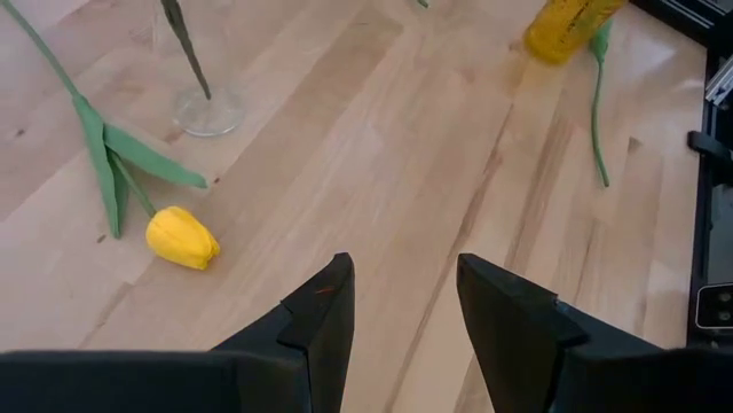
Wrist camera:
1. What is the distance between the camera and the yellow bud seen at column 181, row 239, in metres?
Roughly 0.235 m from the viewpoint.
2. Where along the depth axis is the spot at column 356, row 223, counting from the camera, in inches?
Looks like 11.7 in.
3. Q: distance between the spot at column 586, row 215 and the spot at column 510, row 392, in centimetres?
~34.0 cm
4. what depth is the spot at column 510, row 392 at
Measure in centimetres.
Somewhere near 7.4 cm.
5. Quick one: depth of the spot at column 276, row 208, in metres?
Its depth is about 0.286 m.
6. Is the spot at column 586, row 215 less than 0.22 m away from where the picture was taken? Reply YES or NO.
NO
